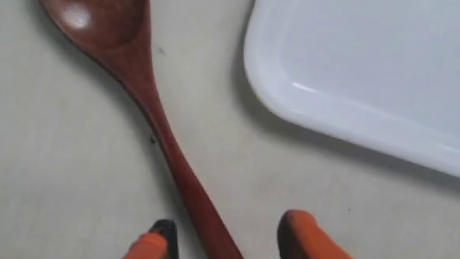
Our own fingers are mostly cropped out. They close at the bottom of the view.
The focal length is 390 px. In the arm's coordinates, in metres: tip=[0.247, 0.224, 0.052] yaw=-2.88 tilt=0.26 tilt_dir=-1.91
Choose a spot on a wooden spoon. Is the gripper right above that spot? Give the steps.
Wooden spoon: at (100, 6)
Going straight down, the gripper lands at: (211, 199)
Error right in the image ≈ -0.046 m
Error up in the image ≈ 0.081 m
Image right, in the arm's axes = (cos(yaw), sin(yaw)) = (cos(-2.88), sin(-2.88)) = (-0.966, -0.259)
Image up, in the arm's axes = (-sin(yaw), cos(yaw)) = (0.259, -0.966)
Move = error right × image right + error up × image up = -0.046 × (-0.966, -0.259) + 0.081 × (0.259, -0.966) = (0.065, -0.066) m
Goal = tip + move = (0.247, 0.224) + (0.065, -0.066) = (0.312, 0.158) m
Length of the move = √(0.065² + (-0.066)²) = 0.093 m
Lined up (within 0.02 m)? 0.093 ≥ 0.02, so no
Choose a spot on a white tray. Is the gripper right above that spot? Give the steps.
White tray: at (364, 56)
Going straight down, the gripper lands at: (211, 199)
Error right in the image ≈ 0.074 m
Error up in the image ≈ 0.066 m
Image right, in the arm's axes = (cos(yaw), sin(yaw)) = (cos(-2.88), sin(-2.88)) = (-0.966, -0.259)
Image up, in the arm's axes = (-sin(yaw), cos(yaw)) = (0.259, -0.966)
Move = error right × image right + error up × image up = 0.074 × (-0.966, -0.259) + 0.066 × (0.259, -0.966) = (-0.054, -0.083) m
Goal = tip + move = (0.247, 0.224) + (-0.054, -0.083) = (0.193, 0.141) m
Length of the move = √((-0.054)² + (-0.083)²) = 0.099 m
Lined up (within 0.02 m)? 0.099 ≥ 0.02, so no
